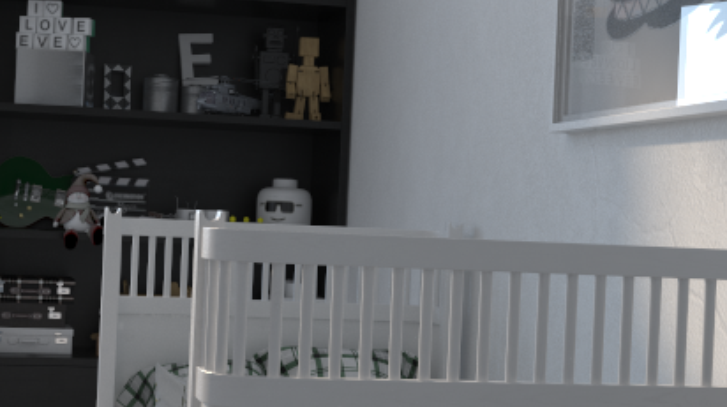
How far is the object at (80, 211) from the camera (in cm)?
375.3
